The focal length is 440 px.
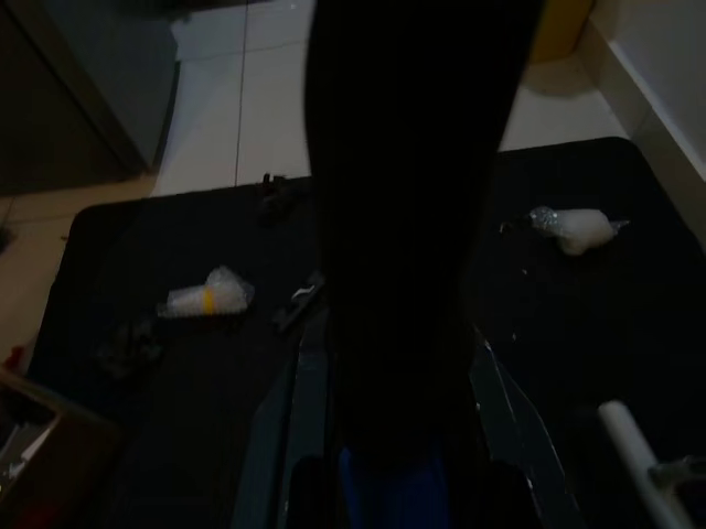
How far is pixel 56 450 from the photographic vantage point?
0.553 m

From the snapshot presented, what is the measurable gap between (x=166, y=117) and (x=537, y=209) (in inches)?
35.53

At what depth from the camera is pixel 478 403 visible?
0.074 meters

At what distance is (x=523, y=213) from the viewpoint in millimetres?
840

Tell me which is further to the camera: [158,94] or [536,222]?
[158,94]

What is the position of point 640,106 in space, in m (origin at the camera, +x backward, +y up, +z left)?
(-0.883, 0.327, -0.573)

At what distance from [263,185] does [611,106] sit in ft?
2.572

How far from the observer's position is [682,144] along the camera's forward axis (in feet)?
2.598

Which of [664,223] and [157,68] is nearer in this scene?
[664,223]

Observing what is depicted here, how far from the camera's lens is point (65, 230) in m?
0.934

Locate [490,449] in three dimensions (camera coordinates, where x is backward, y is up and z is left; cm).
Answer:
(-6.7, -2.8, -2.0)

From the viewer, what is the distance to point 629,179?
863 mm

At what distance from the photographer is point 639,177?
2.830ft

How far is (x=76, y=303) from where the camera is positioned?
82.6cm

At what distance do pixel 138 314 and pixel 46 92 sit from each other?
432mm

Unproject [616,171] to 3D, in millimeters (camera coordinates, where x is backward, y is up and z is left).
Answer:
(-876, 193, -519)

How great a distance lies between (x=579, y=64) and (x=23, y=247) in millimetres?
1336

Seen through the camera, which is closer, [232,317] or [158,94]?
[232,317]

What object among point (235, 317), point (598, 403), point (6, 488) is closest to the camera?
point (6, 488)

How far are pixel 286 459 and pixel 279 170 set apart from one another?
948mm

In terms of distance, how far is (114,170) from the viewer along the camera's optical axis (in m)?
0.951

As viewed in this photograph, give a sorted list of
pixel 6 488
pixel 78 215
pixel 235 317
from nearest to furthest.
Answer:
pixel 6 488 < pixel 235 317 < pixel 78 215

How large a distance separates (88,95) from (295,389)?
922 millimetres
